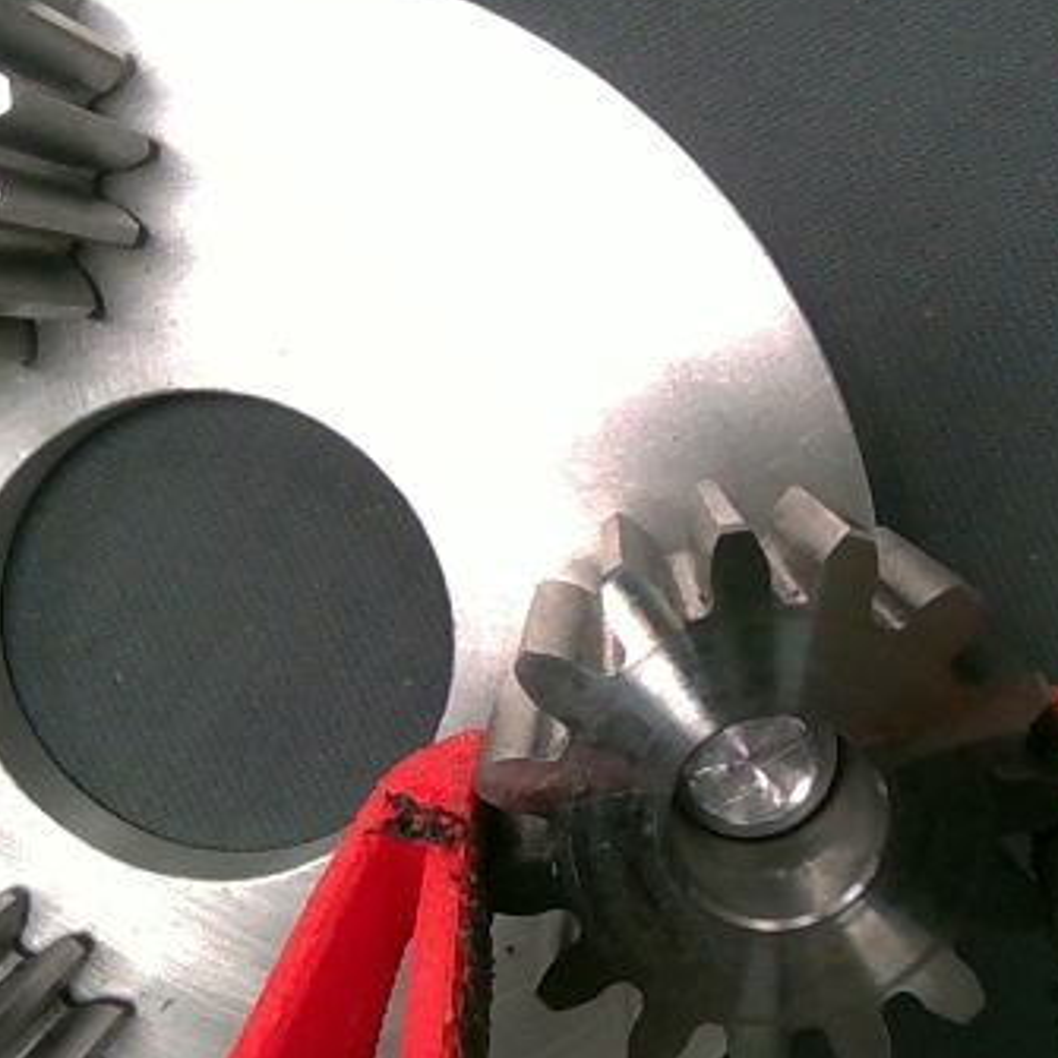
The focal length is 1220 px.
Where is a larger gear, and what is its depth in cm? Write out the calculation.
Position in the image: (769, 797)
Edge pixels: (504, 718), (1017, 866)
Apparent span = √((1017 - 504)² + (866 - 718)²) = 534 px
Physical span ≈ 3.8 cm
Depth = focal length · physical span / apparent span = 1220 · 3.8 / 534 = 8.7 cm
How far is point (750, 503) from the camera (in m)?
0.117
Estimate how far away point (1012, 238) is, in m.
0.120
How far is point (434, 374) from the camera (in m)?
0.116
